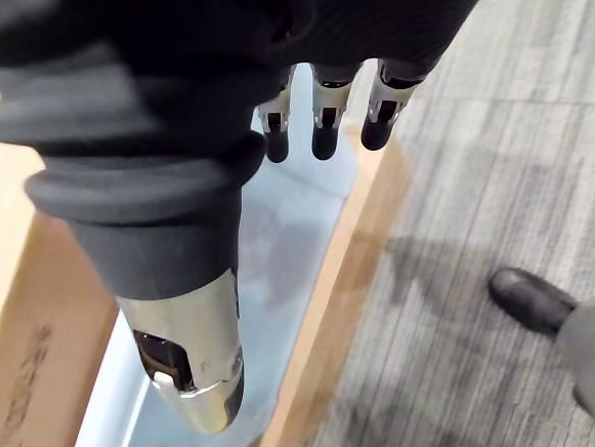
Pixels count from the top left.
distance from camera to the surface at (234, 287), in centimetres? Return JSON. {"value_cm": 7.2}
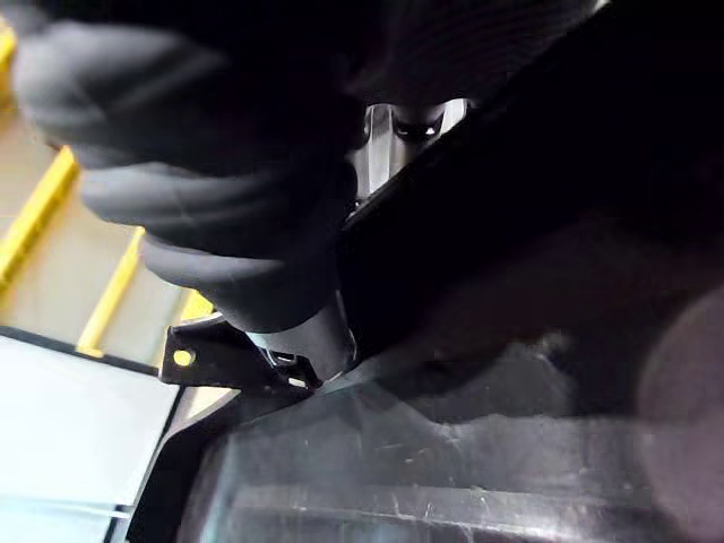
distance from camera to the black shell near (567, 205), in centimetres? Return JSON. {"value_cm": 10.1}
